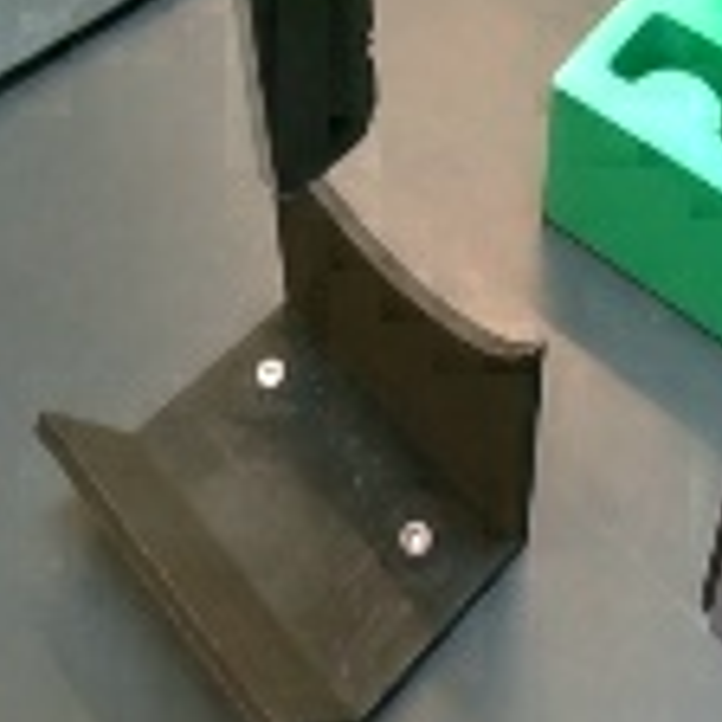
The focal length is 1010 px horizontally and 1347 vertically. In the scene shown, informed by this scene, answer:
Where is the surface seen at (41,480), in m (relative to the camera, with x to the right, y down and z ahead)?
(-0.111, 0.032, 0.363)

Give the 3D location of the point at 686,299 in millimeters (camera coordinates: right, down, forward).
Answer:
(125, -18, 380)

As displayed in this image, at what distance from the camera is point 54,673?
0.322 meters

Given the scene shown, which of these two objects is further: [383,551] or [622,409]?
[622,409]

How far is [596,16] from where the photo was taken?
487 millimetres

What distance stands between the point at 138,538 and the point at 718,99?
0.258 metres

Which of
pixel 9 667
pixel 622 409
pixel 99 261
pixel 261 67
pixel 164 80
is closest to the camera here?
pixel 261 67

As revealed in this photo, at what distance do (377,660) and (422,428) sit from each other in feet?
0.215

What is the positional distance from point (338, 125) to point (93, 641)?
0.668ft

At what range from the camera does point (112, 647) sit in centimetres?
32.6

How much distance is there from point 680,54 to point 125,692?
278mm

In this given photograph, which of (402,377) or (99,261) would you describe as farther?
(99,261)

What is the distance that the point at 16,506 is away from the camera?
35.8 cm

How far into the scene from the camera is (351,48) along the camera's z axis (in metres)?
0.164

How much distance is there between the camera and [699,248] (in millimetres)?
365

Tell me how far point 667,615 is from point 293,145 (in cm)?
20.9

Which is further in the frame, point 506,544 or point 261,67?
point 506,544

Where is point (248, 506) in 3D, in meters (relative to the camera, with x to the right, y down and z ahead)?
(-0.037, 0.037, 0.343)

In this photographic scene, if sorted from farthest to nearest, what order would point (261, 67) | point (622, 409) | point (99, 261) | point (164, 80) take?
point (164, 80) → point (99, 261) → point (622, 409) → point (261, 67)

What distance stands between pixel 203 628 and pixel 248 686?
20 mm

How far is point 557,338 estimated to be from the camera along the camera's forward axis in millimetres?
384

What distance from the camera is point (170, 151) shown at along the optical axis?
0.450m

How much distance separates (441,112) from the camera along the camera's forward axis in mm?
456
